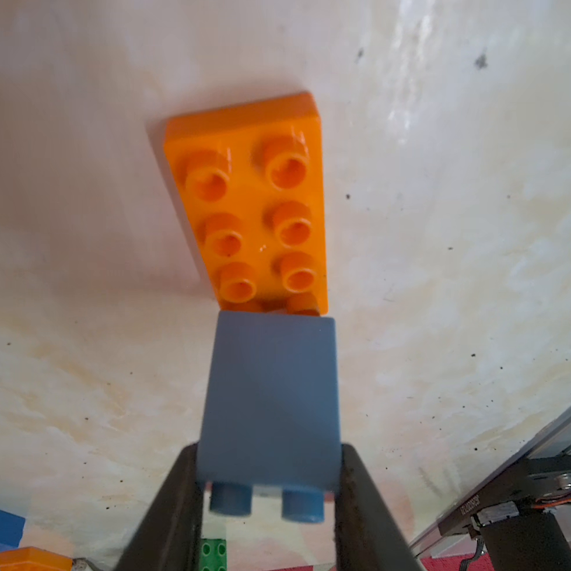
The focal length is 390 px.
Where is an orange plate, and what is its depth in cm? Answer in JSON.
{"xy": [241, 153], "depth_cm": 8.0}
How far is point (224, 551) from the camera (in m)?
0.383
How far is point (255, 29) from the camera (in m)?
0.074
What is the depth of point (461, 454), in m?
0.267
